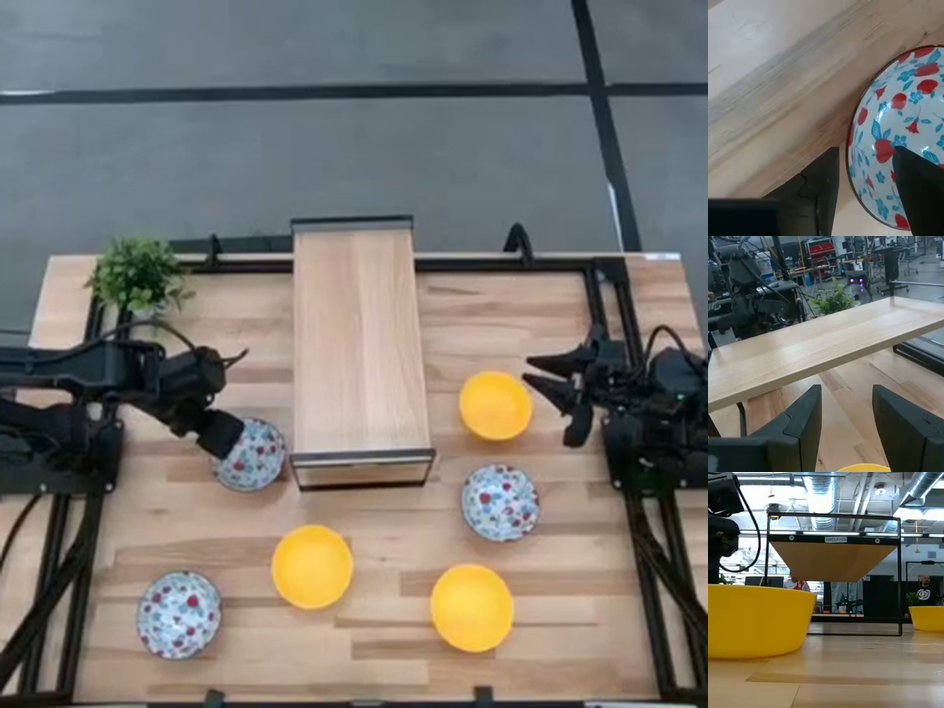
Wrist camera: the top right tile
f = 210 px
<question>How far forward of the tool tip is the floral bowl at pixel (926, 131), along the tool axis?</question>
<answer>Roughly 6.4 cm</answer>
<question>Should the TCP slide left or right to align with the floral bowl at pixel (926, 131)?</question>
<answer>Right</answer>
